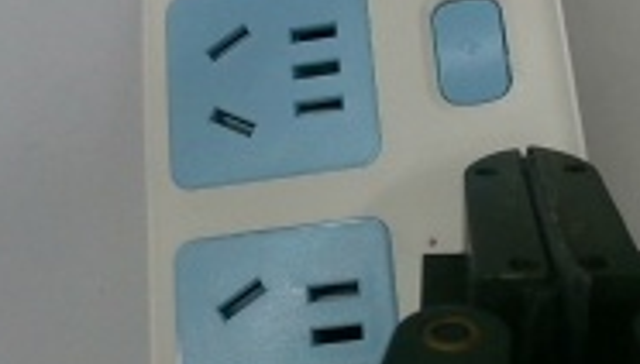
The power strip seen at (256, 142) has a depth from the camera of 0.13 metres.
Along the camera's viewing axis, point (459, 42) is 0.12 metres out.
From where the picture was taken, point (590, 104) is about 0.14 metres away.
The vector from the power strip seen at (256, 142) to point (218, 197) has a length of 0.01 metres.
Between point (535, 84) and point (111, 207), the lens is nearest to point (535, 84).
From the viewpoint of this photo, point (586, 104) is 0.14 metres away.
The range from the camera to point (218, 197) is 0.13 metres.
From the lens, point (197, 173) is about 0.13 metres away.
